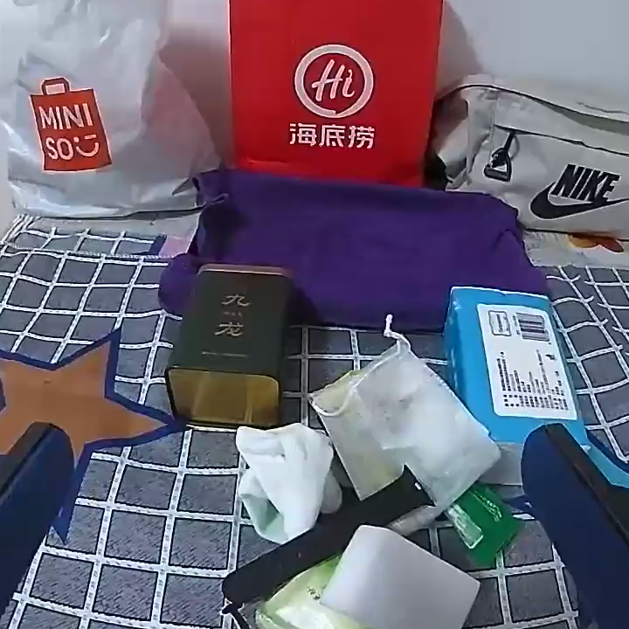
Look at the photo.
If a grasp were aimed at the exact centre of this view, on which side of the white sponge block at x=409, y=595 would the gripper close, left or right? left
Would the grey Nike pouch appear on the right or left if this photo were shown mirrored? left
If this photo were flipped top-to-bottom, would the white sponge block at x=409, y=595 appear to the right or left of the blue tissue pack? left
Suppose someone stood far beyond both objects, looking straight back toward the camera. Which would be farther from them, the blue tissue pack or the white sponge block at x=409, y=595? the white sponge block
